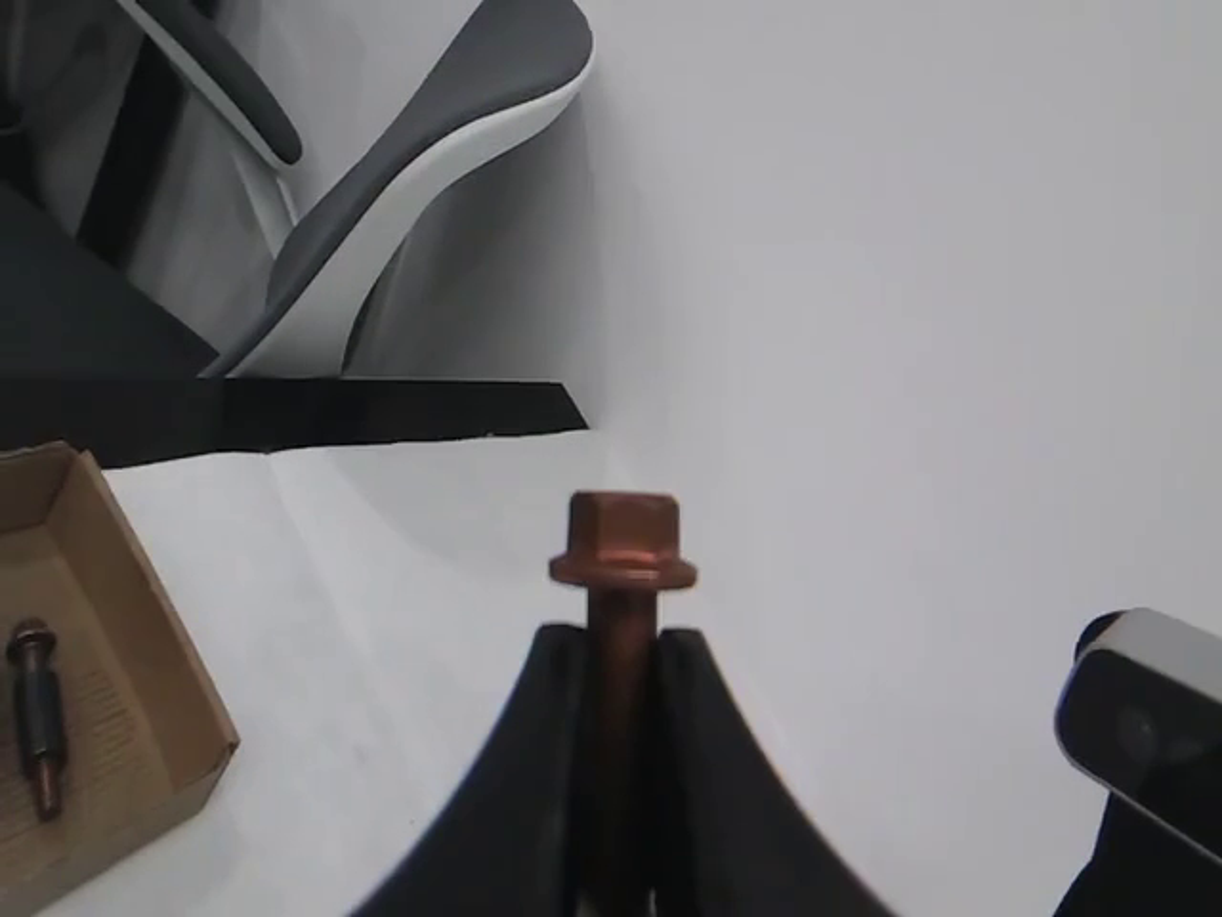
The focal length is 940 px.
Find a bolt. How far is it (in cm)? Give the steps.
Pixel: (31, 644)
Edge pixels: (28, 619), (48, 821)
Size in pixels = √((48 − 28)² + (821 − 619)²) = 203 px
Real size ≈ 7.2 cm
Depth = focal length × real size / size in pixels = 940 × 7.2 / 203 = 33.3 cm
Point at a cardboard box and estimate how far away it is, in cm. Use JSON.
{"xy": [121, 759], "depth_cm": 34.2}
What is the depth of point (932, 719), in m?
0.517
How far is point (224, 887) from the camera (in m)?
0.347
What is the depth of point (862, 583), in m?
0.537
